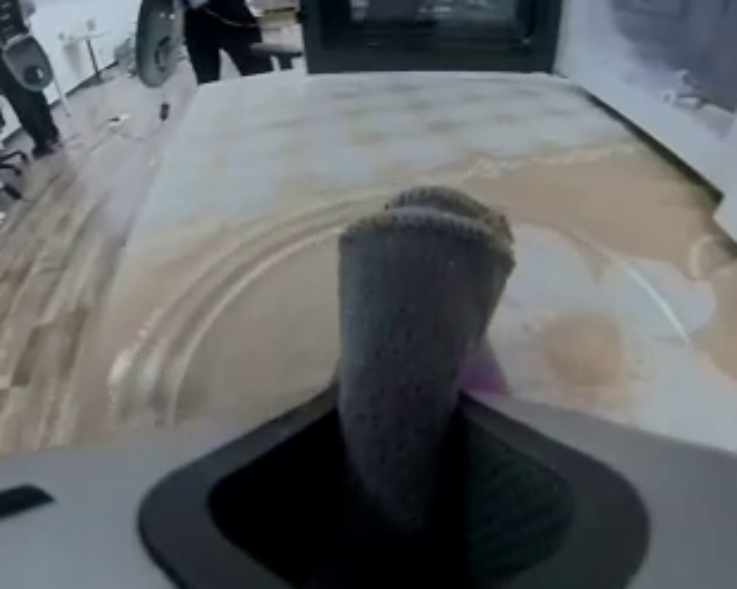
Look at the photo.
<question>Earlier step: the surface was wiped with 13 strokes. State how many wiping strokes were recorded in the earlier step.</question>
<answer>The earlier step recorded 13 strokes.</answer>
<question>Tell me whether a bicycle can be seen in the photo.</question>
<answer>No, there isn't one.</answer>
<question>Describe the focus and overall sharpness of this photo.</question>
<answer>The photo is soft and somewhat blurry, with little fine detail.</answer>
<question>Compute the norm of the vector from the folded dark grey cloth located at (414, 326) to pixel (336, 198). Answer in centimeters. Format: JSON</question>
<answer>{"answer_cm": 17.7}</answer>
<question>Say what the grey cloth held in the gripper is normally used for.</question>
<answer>A cloth like that is normally used for wiping and cleaning surfaces.</answer>
